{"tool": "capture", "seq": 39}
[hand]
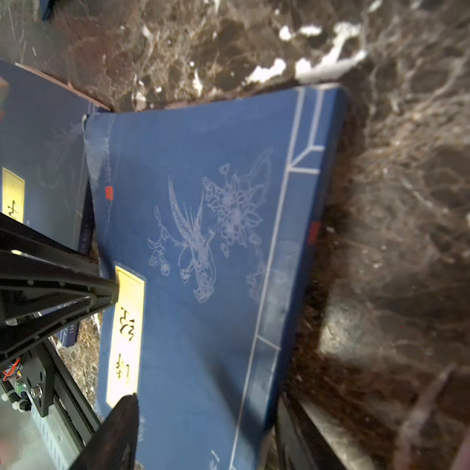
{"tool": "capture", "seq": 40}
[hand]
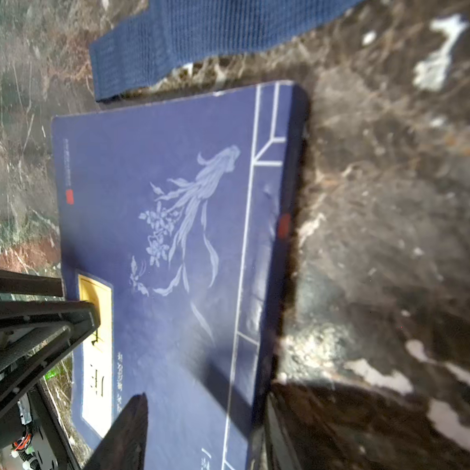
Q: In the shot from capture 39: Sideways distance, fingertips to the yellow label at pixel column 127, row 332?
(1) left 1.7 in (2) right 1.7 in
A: (1) left 1.7 in
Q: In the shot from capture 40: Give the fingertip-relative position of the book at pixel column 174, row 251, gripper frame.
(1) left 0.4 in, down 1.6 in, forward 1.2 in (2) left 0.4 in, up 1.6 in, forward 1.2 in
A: (2) left 0.4 in, up 1.6 in, forward 1.2 in
